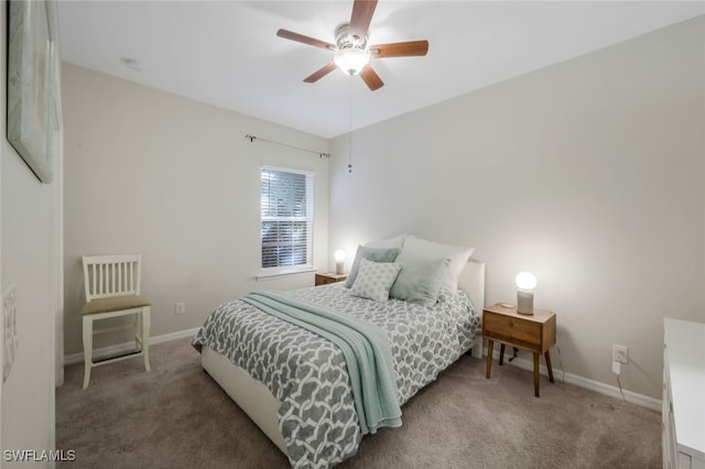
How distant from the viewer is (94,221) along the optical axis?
2666 millimetres

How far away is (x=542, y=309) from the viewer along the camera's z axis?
8.26ft

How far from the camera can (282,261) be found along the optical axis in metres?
4.16

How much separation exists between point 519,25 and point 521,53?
0.37 meters

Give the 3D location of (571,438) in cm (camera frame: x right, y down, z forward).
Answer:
(131, 123, 177)

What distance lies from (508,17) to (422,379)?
2504 millimetres

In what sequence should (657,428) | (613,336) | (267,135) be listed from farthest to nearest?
(267,135), (613,336), (657,428)

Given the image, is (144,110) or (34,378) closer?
(34,378)

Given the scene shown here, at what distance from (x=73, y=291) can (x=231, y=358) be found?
69.4 inches

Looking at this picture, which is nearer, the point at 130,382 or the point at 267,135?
the point at 130,382

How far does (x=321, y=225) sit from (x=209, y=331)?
246 centimetres

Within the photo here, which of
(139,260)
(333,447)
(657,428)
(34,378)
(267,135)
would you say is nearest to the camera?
(34,378)

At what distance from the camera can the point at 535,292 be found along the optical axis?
2.59 m

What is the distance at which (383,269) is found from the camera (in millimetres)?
2721

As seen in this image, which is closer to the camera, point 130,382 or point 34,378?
point 34,378

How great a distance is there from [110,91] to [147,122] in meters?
0.35

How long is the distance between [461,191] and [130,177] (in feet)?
10.8

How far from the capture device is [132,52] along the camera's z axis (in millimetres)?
2355

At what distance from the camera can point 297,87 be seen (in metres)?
2.92

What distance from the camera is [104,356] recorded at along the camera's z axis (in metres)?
2.70

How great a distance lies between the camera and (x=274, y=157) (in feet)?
12.8

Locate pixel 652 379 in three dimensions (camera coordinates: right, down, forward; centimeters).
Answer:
(210, 101, 207)

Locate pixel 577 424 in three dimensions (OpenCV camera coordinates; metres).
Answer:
(1.45, 1.22, 1.90)
